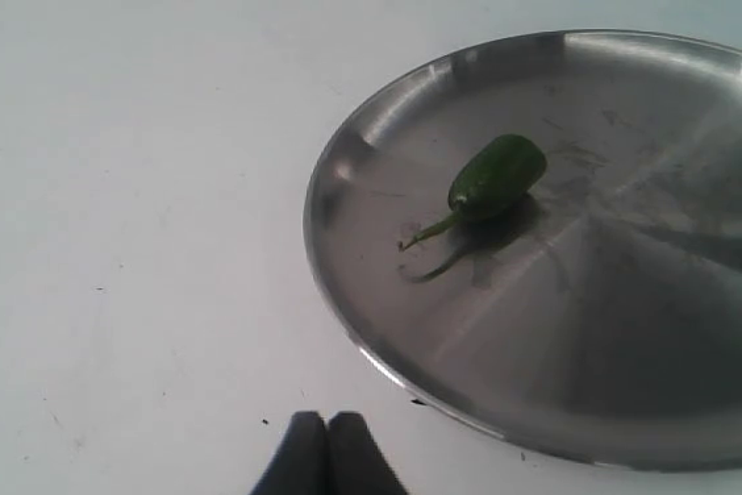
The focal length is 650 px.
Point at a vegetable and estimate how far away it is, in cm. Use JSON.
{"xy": [492, 183], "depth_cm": 28.6}
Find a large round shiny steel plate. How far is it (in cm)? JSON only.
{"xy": [576, 329], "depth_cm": 25.4}
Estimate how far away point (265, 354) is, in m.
0.267
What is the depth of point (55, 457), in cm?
24.7
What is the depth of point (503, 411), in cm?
23.5
